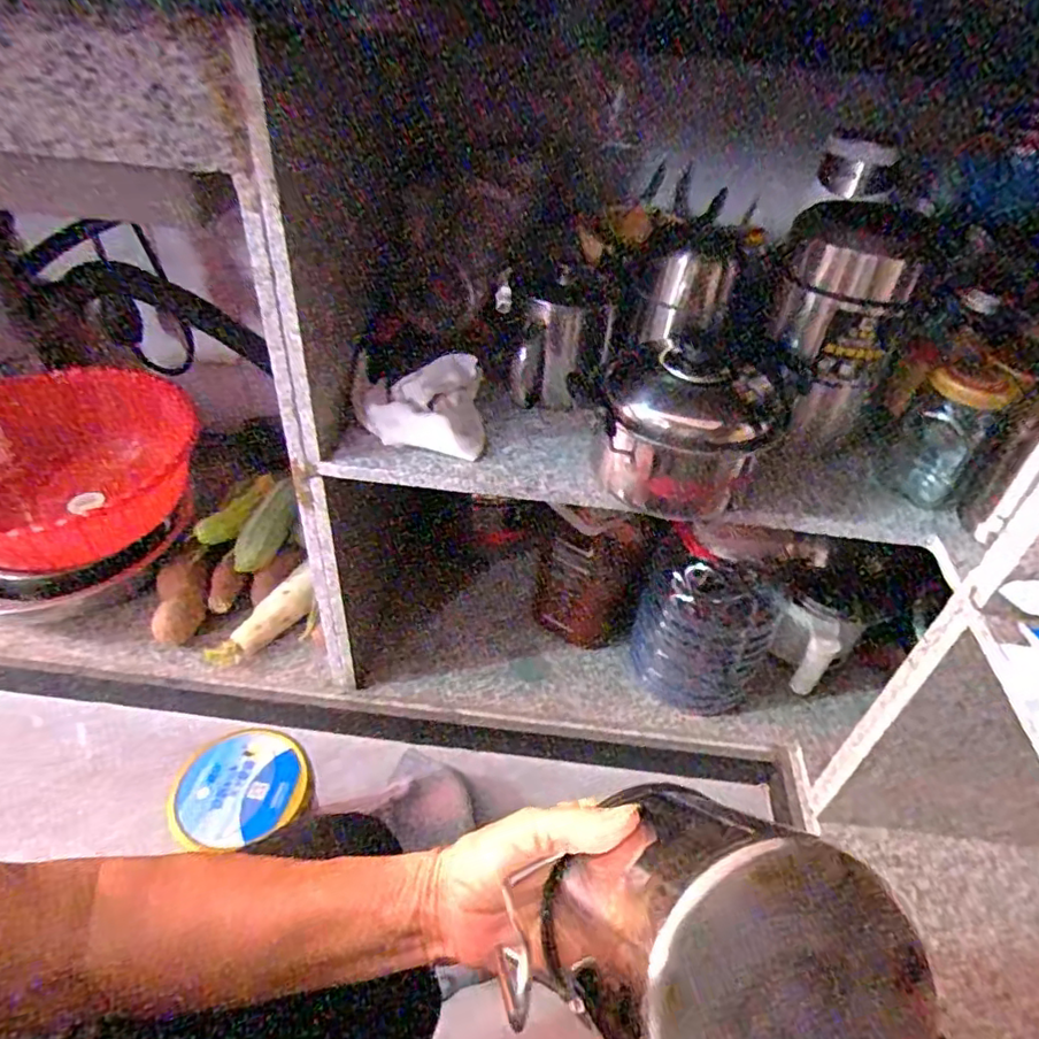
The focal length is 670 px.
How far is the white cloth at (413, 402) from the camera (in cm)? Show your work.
Opposite edges: (353, 412), (480, 412)
True size: about 12.7 cm
Apparent size = 480 - 353 = 127 px
Depth = focal length * true size / apparent size = 670 * 12.7 / 127 = 67.0 cm
